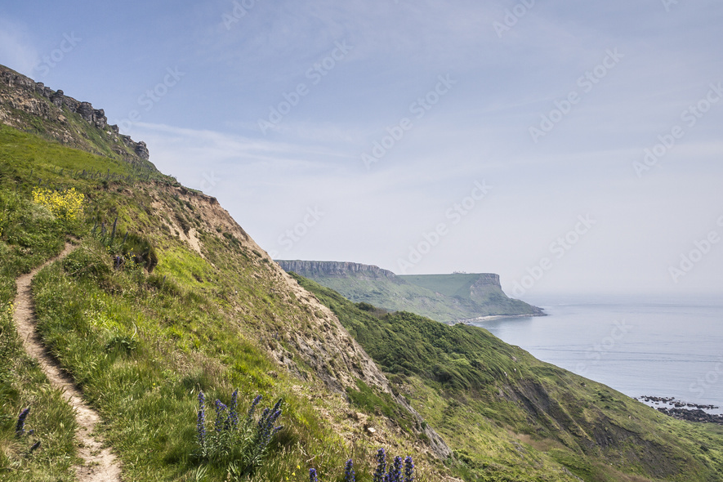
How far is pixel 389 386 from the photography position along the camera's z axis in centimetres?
5202

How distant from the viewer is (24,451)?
3.78m

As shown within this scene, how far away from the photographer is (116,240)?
15.1 meters

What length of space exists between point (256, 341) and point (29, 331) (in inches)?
503

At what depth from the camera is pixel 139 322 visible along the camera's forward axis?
9.43 meters

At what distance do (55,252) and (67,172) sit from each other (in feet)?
87.9

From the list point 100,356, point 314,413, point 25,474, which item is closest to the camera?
point 25,474

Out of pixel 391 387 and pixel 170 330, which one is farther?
pixel 391 387

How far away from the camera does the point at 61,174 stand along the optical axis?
94.8ft

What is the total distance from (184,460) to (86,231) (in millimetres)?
15479

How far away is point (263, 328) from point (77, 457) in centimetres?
2369

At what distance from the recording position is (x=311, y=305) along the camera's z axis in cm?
5017

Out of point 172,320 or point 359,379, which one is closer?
point 172,320

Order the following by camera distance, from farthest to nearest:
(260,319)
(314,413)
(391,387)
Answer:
(391,387)
(260,319)
(314,413)

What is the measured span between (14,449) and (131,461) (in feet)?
4.17

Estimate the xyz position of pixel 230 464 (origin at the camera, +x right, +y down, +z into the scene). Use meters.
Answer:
(-1.75, 2.98, 4.35)

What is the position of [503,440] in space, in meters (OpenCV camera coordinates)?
(31.03, 44.22, 74.19)

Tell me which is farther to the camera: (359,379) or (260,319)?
(359,379)

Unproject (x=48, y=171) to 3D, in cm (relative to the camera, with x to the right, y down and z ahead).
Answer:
(-2651, -574, 2802)

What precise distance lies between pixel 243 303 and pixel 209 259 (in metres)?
11.5

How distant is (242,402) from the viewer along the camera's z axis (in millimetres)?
6349

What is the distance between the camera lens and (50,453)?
4.04 metres

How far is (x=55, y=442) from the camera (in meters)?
4.21
